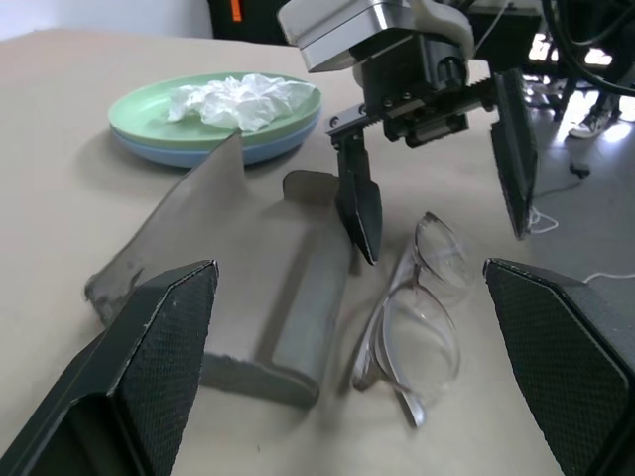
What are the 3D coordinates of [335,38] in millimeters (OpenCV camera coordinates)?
(7, -83, 158)

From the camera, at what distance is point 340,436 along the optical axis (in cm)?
14.0

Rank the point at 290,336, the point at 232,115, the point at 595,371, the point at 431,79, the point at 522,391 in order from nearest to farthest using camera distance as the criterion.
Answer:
the point at 595,371 < the point at 522,391 < the point at 290,336 < the point at 431,79 < the point at 232,115

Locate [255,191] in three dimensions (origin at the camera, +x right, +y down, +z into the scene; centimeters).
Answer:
(-4.2, -3.2, 25.5)

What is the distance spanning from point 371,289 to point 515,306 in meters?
0.108

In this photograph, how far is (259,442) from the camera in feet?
0.433

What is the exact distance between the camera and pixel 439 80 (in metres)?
0.183

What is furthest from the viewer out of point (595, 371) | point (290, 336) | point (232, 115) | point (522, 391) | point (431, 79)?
point (232, 115)

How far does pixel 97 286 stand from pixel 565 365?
0.422ft

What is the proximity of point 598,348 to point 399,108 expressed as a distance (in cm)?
16.3

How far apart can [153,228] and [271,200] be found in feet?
0.315

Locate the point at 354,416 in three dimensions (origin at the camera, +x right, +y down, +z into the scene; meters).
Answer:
(0.013, 0.067, 0.147)

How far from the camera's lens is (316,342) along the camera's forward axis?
13.7 cm

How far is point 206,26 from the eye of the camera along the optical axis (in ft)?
3.193

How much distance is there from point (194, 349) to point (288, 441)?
2.74 inches

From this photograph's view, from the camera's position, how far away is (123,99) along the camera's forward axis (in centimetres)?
31.9

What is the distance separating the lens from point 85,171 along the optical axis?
0.933 feet

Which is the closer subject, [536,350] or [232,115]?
[536,350]

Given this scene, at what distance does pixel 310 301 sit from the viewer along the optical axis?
14.7 centimetres

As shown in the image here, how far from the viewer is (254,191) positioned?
25.5 centimetres

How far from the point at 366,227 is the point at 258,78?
0.601 feet

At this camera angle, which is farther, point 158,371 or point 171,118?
point 171,118

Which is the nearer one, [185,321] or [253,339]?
[185,321]
